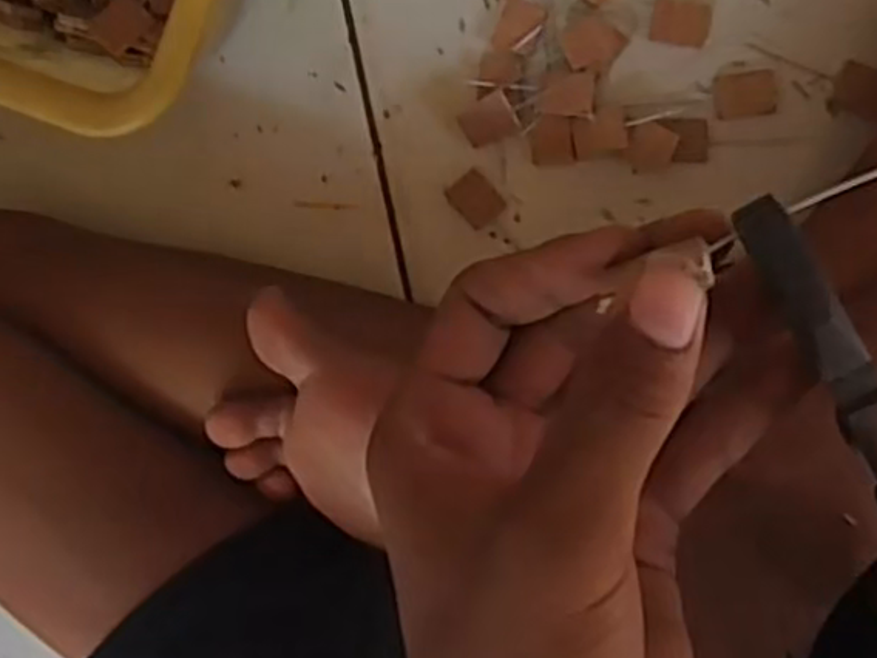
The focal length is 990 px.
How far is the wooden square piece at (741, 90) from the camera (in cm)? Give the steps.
Edge pixels: (710, 93), (780, 93)
True span ≈ 3.1 cm
Apparent span = 780 − 710 = 70 px
Depth = focal length × true span ÷ apparent span = 990 × 3.1 ÷ 70 = 43.8 cm
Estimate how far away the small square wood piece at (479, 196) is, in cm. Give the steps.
Edge pixels: (457, 178), (495, 224)
True span ≈ 2.8 cm
Apparent span = √((495 − 457)² + (224 − 178)²) = 60 px
Depth = focal length × true span ÷ apparent span = 990 × 2.8 ÷ 60 = 46.2 cm
